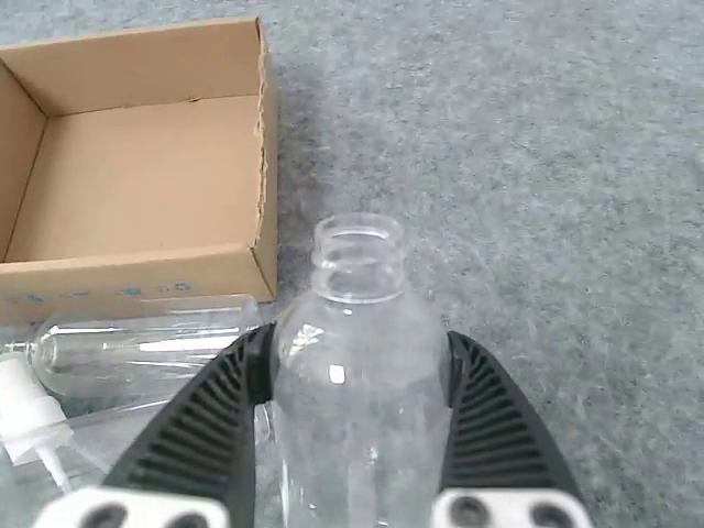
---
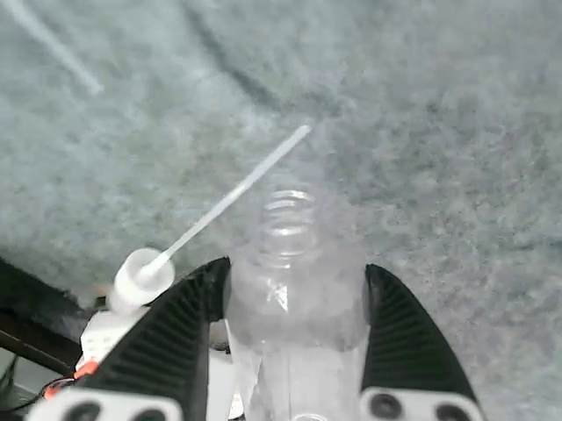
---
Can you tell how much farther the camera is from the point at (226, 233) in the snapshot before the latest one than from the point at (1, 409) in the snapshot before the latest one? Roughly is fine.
8 centimeters
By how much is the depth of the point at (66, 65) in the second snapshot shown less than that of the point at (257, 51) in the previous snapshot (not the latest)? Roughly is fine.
15 centimeters
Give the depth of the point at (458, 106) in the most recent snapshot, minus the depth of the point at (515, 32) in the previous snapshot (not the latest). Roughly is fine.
-23 centimeters
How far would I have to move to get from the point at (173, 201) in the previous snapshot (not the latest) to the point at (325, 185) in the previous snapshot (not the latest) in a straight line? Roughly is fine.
9 centimeters
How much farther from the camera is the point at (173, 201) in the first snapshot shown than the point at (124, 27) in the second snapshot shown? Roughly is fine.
17 centimeters
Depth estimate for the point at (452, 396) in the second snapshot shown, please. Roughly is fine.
8 centimeters
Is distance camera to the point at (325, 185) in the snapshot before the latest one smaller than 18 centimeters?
No
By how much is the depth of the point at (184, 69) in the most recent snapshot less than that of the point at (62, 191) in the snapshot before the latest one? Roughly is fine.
17 centimeters
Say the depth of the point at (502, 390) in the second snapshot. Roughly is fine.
22 centimeters
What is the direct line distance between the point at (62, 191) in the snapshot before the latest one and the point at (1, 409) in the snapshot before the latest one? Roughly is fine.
16 centimeters
